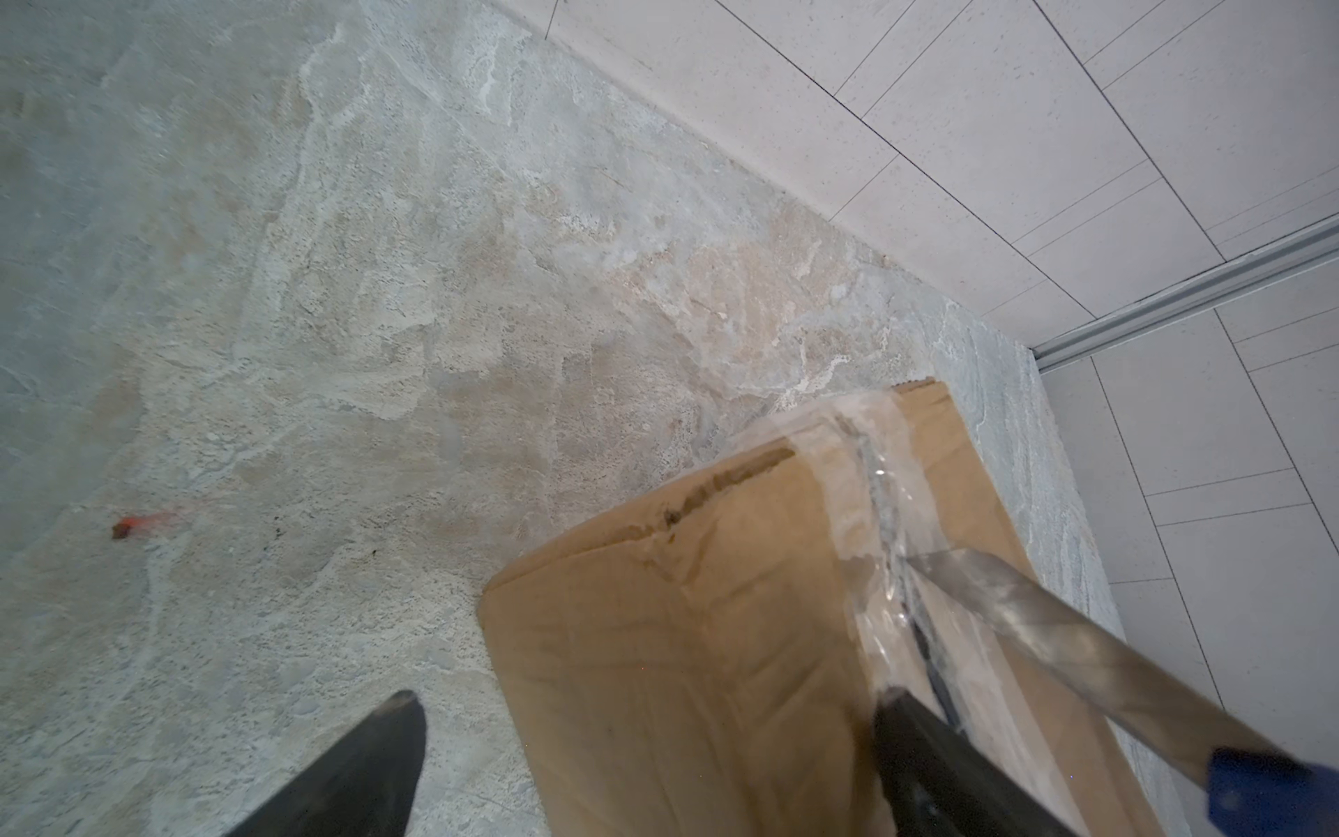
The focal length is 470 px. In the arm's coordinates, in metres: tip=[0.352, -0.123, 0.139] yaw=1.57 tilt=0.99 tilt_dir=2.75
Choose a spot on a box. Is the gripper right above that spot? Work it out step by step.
Box: pixel (688, 651)
Going straight down, the gripper lands at: (643, 716)
Error right in the image: about -0.002 m
Error up in the image: about 0.011 m
Image right, in the arm's axes = (cos(yaw), sin(yaw)) = (cos(1.57), sin(1.57)) = (0.001, 1.000)
Image up, in the arm's axes = (-sin(yaw), cos(yaw)) = (-1.000, 0.001)
Move = error right * image right + error up * image up = -0.002 * (0.001, 1.000) + 0.011 * (-1.000, 0.001) = (-0.011, -0.002) m
Goal = tip + move = (0.352, -0.123) + (-0.011, -0.002) = (0.341, -0.125) m
Length of the move = sqrt((-0.011)^2 + (-0.002)^2) = 0.011 m
Lined up (within 0.02 m)? 0.011 < 0.02, so yes
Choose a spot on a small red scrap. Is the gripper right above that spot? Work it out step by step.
Small red scrap: pixel (122, 531)
Going straight down, the gripper lands at: (643, 716)
Error right in the image: about -0.129 m
Error up in the image: about 0.051 m
Image right, in the arm's axes = (cos(yaw), sin(yaw)) = (cos(1.57), sin(1.57)) = (0.001, 1.000)
Image up, in the arm's axes = (-sin(yaw), cos(yaw)) = (-1.000, 0.001)
Move = error right * image right + error up * image up = -0.129 * (0.001, 1.000) + 0.051 * (-1.000, 0.001) = (-0.051, -0.129) m
Goal = tip + move = (0.352, -0.123) + (-0.051, -0.129) = (0.301, -0.252) m
Length of the move = sqrt((-0.051)^2 + (-0.129)^2) = 0.139 m
Lined up (within 0.02 m)? 0.139 >= 0.02, so no
